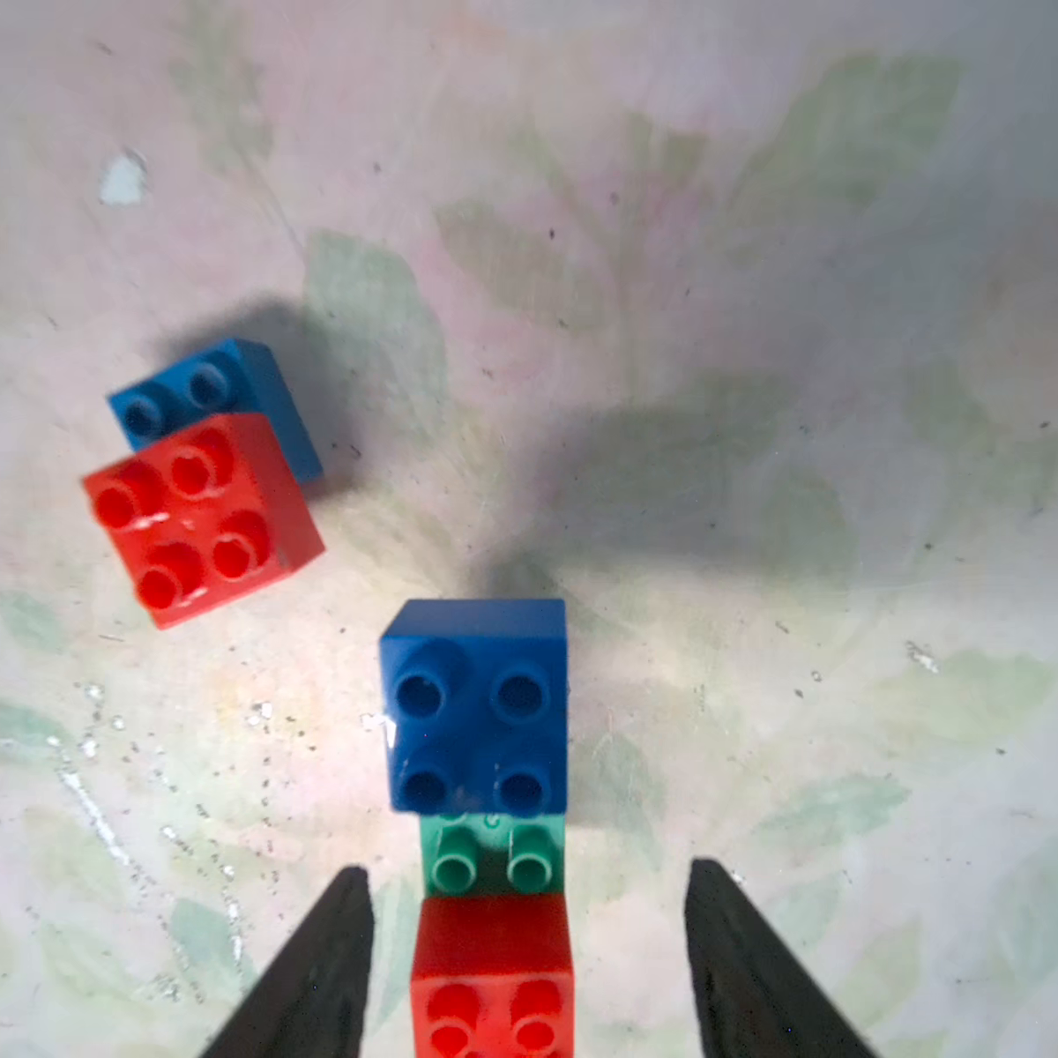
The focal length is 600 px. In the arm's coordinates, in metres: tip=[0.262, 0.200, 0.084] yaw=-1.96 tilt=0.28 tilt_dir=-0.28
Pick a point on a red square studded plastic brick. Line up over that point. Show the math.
Red square studded plastic brick: at (492, 970)
Spot straight below the gripper: (524, 689)
Offset right in the picture: about -0.005 m
Offset up in the picture: about -0.028 m
Picture right, in the arm's axes = (cos(yaw), sin(yaw)) = (cos(-1.96), sin(-1.96)) = (-0.379, -0.925)
Picture up, in the arm's axes = (-sin(yaw), cos(yaw)) = (0.925, -0.379)
Move = offset right * picture right + offset up * picture up = -0.005 * (-0.379, -0.925) + (-0.028) * (0.925, -0.379) = (-0.024, 0.015) m
Goal = tip + move = (0.262, 0.200) + (-0.024, 0.015) = (0.238, 0.215) m
Length of the move = sqrt((-0.024)^2 + 0.015^2) = 0.028 m
Already lined up (within 0.02 m)? 0.028 >= 0.02, so no
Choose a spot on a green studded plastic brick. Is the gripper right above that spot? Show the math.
Green studded plastic brick: at (489, 858)
Spot straight below the gripper: (524, 689)
Offset right in the picture: about -0.007 m
Offset up in the picture: about -0.018 m
Picture right, in the arm's axes = (cos(yaw), sin(yaw)) = (cos(-1.96), sin(-1.96)) = (-0.379, -0.925)
Picture up, in the arm's axes = (-sin(yaw), cos(yaw)) = (0.925, -0.379)
Move = offset right * picture right + offset up * picture up = -0.007 * (-0.379, -0.925) + (-0.018) * (0.925, -0.379) = (-0.014, 0.013) m
Goal = tip + move = (0.262, 0.200) + (-0.014, 0.013) = (0.248, 0.213) m
Length of the move = sqrt((-0.014)^2 + 0.013^2) = 0.019 m
Lined up (within 0.02 m)? 0.019 < 0.02, so yes
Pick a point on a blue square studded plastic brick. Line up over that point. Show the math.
Blue square studded plastic brick: at (475, 705)
Spot straight below the gripper: (524, 689)
Offset right in the picture: about -0.007 m
Offset up in the picture: about 0.024 m (measured parallel to the ground, though from here the point appears below the landing spot)
Picture right, in the arm's axes = (cos(yaw), sin(yaw)) = (cos(-1.96), sin(-1.96)) = (-0.379, -0.925)
Picture up, in the arm's axes = (-sin(yaw), cos(yaw)) = (0.925, -0.379)
Move = offset right * picture right + offset up * picture up = -0.007 * (-0.379, -0.925) + 0.024 * (0.925, -0.379) = (0.025, -0.003) m
Goal = tip + move = (0.262, 0.200) + (0.025, -0.003) = (0.287, 0.197) m
Length of the move = sqrt(0.025^2 + (-0.003)^2) = 0.025 m
Already lined up (within 0.02 m)? 0.025 >= 0.02, so no
